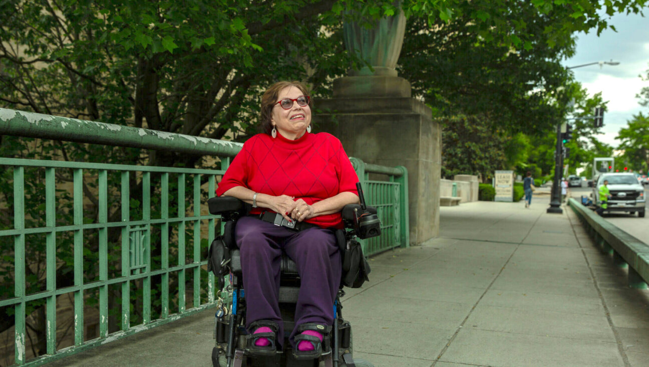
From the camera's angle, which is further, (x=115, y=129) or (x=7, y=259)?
(x=7, y=259)

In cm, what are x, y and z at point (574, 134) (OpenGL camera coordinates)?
(2476, 488, -5766)

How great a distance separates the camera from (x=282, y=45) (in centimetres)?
874

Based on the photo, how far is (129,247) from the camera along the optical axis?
3.82 metres

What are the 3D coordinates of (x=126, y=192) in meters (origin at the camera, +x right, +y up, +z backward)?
(-1.29, -0.06, -3.80)

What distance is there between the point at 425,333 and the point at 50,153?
7306 mm

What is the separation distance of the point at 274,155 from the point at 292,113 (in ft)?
0.81

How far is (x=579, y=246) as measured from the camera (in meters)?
10.9

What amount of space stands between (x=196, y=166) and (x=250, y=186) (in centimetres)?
674

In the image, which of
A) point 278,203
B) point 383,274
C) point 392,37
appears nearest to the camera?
point 278,203

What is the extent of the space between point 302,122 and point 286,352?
1.20 metres

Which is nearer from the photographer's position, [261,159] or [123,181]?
[261,159]

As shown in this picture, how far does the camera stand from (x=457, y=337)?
13.8 ft

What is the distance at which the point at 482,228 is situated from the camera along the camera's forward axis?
14.4 metres

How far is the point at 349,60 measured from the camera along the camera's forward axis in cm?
881

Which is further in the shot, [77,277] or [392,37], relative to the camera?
[392,37]

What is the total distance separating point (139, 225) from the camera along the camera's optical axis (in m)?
4.14

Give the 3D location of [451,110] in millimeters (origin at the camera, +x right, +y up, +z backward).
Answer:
(3913, 2246, -17953)

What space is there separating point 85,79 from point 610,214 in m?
23.3

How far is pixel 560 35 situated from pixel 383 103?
3173 millimetres

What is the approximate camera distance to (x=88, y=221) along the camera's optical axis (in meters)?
9.49

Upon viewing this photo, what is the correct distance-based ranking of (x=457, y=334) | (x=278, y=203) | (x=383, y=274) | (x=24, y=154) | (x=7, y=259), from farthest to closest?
(x=24, y=154)
(x=383, y=274)
(x=7, y=259)
(x=457, y=334)
(x=278, y=203)

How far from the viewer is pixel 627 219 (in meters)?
22.1
